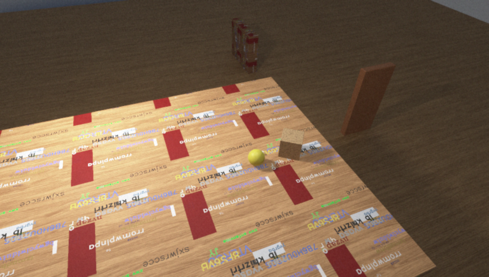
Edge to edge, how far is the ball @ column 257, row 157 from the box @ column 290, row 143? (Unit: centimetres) 5.6
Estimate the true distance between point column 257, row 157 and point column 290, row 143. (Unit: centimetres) 12.1
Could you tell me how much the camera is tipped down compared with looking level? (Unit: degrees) 43
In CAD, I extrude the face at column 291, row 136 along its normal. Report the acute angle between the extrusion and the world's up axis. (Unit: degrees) 0
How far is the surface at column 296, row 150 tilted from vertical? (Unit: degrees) 0
